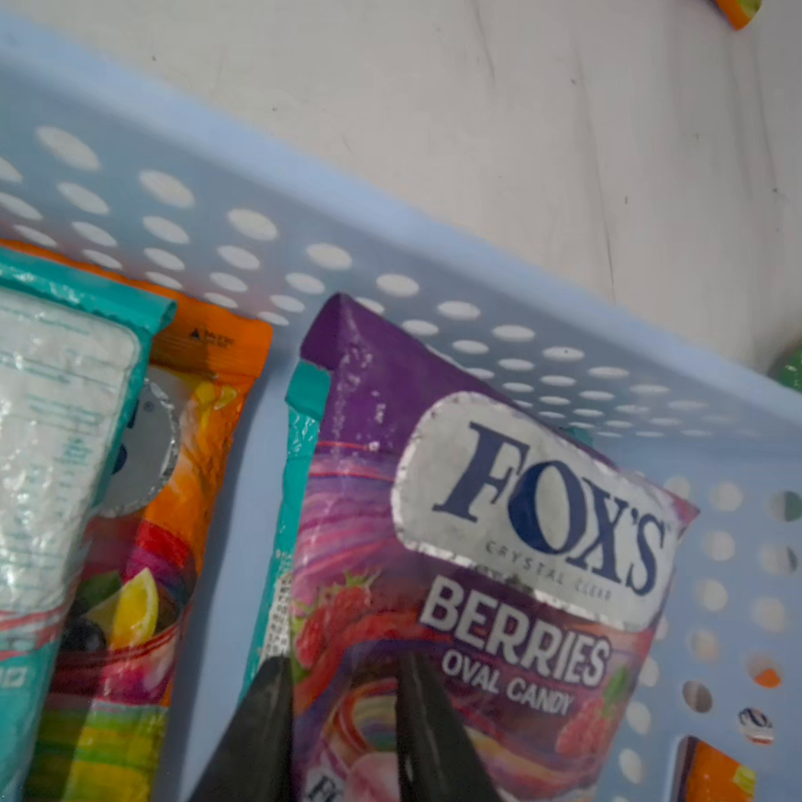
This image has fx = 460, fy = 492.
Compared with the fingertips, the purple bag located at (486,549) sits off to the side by 0.027 meters to the right.
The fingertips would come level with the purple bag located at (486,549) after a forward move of 0.008 meters.
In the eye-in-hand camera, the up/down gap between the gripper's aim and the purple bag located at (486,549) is 0.025 meters up.
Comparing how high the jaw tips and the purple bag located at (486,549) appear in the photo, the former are lower.
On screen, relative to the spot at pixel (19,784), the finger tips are higher.
